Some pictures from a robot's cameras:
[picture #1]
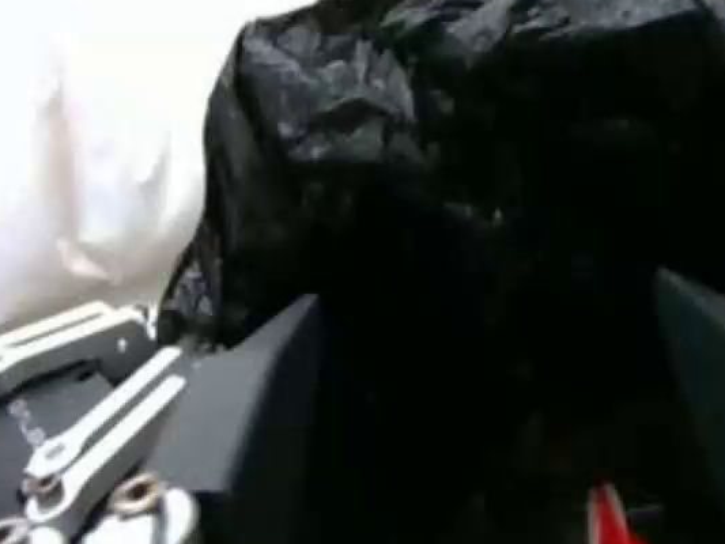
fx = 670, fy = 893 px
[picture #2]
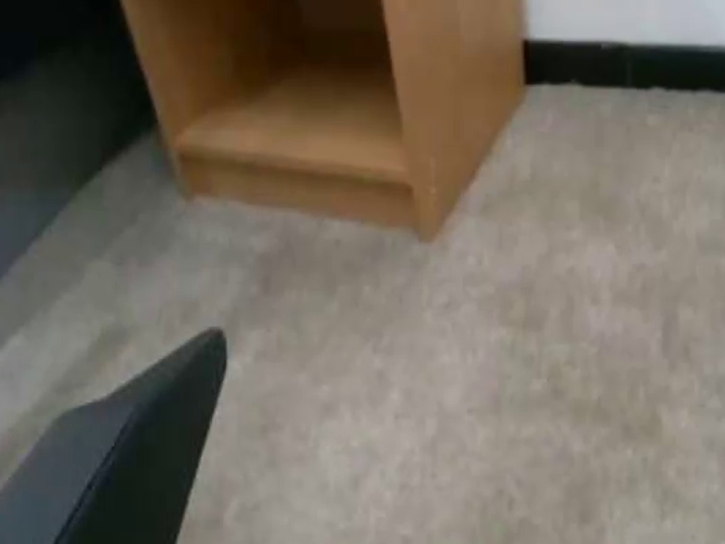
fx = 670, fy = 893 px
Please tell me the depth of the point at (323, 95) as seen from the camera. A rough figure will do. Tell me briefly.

The depth of the point at (323, 95) is 94 cm.

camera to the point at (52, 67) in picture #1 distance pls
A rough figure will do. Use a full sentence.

The point at (52, 67) in picture #1 is at a depth of 42 cm.

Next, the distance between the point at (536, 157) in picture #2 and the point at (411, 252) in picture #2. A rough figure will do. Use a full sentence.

The segment joining the point at (536, 157) in picture #2 and the point at (411, 252) in picture #2 has a length of 20 cm.

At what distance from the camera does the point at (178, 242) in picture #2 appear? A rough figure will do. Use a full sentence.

From where the picture was taken, the point at (178, 242) in picture #2 is about 91 cm away.

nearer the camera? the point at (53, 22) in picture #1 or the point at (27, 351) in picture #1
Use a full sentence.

The point at (53, 22) in picture #1 and the point at (27, 351) in picture #1 differ in depth, and the closer of them is the point at (27, 351) in picture #1.

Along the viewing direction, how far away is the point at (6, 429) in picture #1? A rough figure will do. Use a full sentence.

The estimated depth of the point at (6, 429) in picture #1 from the camera is 19 cm.

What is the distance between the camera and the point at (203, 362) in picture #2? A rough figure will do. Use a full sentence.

The depth of the point at (203, 362) in picture #2 is 12 cm.

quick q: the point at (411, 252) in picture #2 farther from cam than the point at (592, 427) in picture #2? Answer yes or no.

Yes.

